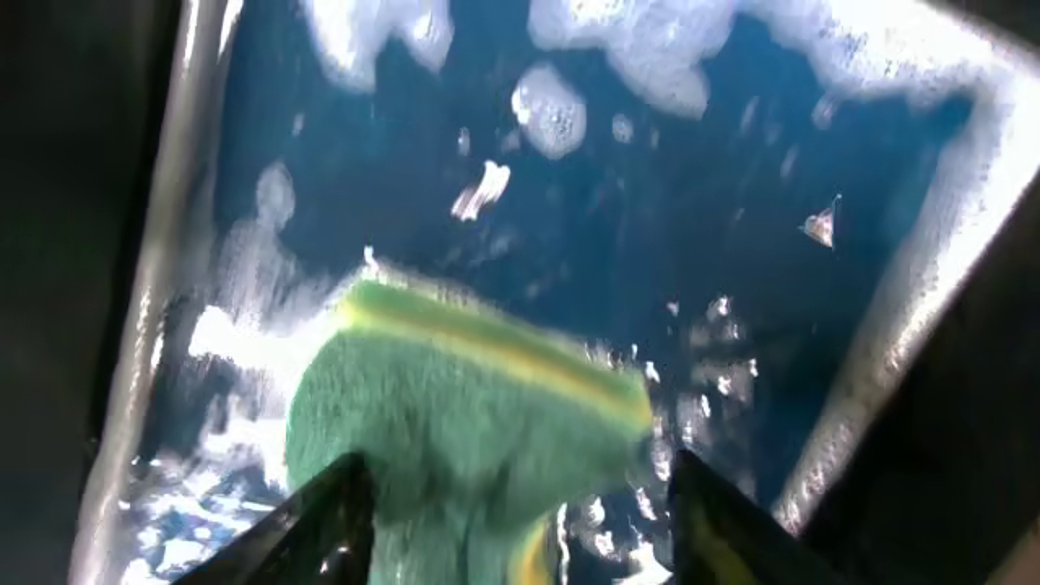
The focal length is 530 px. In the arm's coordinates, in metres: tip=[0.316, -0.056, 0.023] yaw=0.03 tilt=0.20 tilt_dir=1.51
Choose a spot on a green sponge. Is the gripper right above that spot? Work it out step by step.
Green sponge: pixel (457, 413)
Going straight down, the gripper lands at: (515, 459)
Gap right in the image ≈ -0.011 m
Gap up in the image ≈ 0.010 m
Image right, in the arm's axes = (cos(yaw), sin(yaw)) = (cos(0.03), sin(0.03)) = (1.000, 0.030)
Image up, in the arm's axes = (-sin(yaw), cos(yaw)) = (-0.030, 1.000)
Move = gap right · image right + gap up · image up = -0.011 · (1.000, 0.030) + 0.010 · (-0.030, 1.000) = (-0.011, 0.010) m
Target = tip + move = (0.316, -0.056) + (-0.011, 0.010) = (0.305, -0.046) m
Distance to move = √((-0.011)² + 0.010²) = 0.015 m
Lined up (within 0.02 m)? 0.015 < 0.02, so yes
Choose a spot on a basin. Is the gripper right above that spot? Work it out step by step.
Basin: pixel (155, 309)
Going straight down, the gripper lands at: (515, 459)
Gap right in the image ≈ -0.081 m
Gap up in the image ≈ 0.022 m
Image right, in the arm's axes = (cos(yaw), sin(yaw)) = (cos(0.03), sin(0.03)) = (1.000, 0.030)
Image up, in the arm's axes = (-sin(yaw), cos(yaw)) = (-0.030, 1.000)
Move = gap right · image right + gap up · image up = -0.081 · (1.000, 0.030) + 0.022 · (-0.030, 1.000) = (-0.082, 0.020) m
Target = tip + move = (0.316, -0.056) + (-0.082, 0.020) = (0.234, -0.036) m
Distance to move = √((-0.082)² + 0.020²) = 0.084 m
Lined up (within 0.02 m)? 0.084 ≥ 0.02, so no
